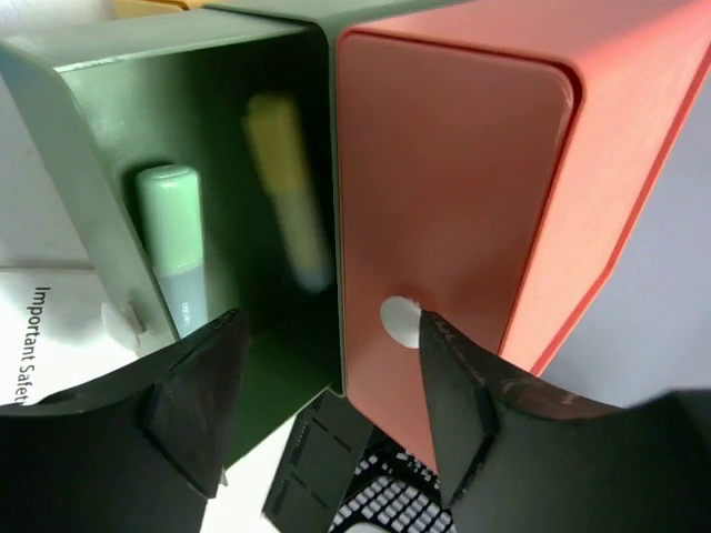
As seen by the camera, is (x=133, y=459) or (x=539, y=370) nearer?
(x=133, y=459)

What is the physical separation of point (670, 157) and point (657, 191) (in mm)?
32

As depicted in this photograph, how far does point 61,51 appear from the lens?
0.325 ft

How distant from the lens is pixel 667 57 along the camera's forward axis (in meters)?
0.143

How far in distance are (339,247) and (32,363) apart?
0.659 ft

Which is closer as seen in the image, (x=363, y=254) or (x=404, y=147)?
(x=404, y=147)

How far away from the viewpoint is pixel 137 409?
7.4cm

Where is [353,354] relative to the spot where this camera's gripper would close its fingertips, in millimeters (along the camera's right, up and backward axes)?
(9, -23, -58)

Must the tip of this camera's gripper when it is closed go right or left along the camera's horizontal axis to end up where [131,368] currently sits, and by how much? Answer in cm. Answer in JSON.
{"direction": "left", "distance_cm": 4.1}

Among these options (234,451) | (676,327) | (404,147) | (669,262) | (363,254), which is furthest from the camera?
(676,327)

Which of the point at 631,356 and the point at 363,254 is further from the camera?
the point at 631,356

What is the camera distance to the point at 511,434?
0.064m

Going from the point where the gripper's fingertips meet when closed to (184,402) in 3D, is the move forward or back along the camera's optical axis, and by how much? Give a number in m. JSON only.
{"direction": "back", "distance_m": 0.055}

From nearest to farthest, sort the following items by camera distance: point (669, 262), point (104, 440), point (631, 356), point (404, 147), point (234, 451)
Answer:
point (104, 440) → point (404, 147) → point (234, 451) → point (669, 262) → point (631, 356)

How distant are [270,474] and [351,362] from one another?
0.398 m

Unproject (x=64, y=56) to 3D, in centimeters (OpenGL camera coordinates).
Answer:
(-6.4, 4.8, -9.7)

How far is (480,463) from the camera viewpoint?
80 mm

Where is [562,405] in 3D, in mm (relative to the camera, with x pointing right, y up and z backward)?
(34, -21, -68)

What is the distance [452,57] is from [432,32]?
1.1cm

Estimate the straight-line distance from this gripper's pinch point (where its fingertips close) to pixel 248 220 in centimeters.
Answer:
9.9

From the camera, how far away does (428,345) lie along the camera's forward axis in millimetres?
132

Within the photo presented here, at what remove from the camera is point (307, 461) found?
0.516m

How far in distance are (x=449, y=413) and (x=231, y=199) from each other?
0.152 metres

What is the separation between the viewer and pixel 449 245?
0.134 m

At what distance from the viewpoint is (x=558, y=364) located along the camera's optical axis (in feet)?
1.889

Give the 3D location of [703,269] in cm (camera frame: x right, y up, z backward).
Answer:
(30.8, 0.1, -37.2)

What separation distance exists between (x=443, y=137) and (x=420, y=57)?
2.1cm
